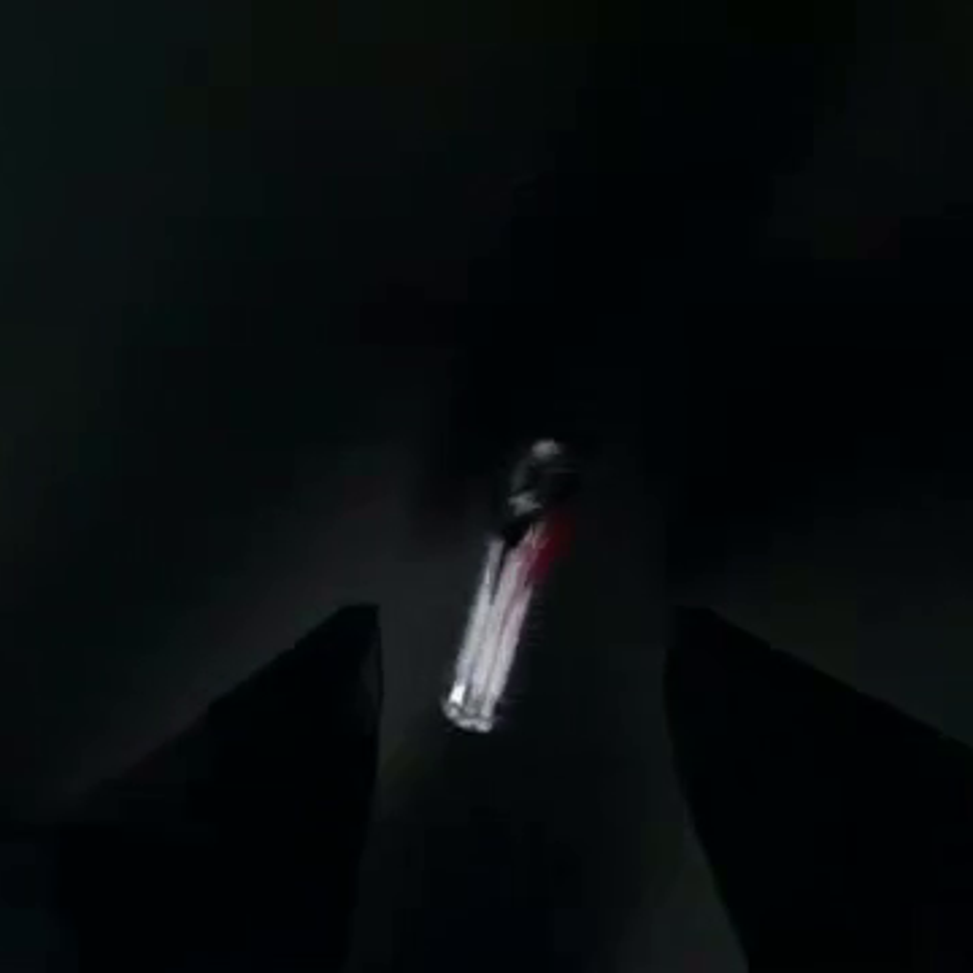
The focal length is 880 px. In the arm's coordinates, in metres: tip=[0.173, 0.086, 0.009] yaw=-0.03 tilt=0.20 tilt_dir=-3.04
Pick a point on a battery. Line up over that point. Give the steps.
Battery: at (506, 612)
Spot straight below the gripper: (524, 595)
Error right in the picture ≈ -0.002 m
Error up in the picture ≈ -0.003 m
Picture right, in the arm's axes = (cos(yaw), sin(yaw)) = (cos(-0.03), sin(-0.03)) = (1.000, -0.030)
Picture up, in the arm's axes = (-sin(yaw), cos(yaw)) = (0.030, 1.000)
Move = error right × picture right + error up × picture up = -0.002 × (1.000, -0.030) + (-0.003) × (0.030, 1.000) = (-0.002, -0.003) m
New position = tip + move = (0.173, 0.086) + (-0.002, -0.003) = (0.171, 0.083) m
Distance to move = √((-0.002)² + (-0.003)²) = 0.004 m
Lined up before moving (within 0.02 m)? 0.004 < 0.02, so yes
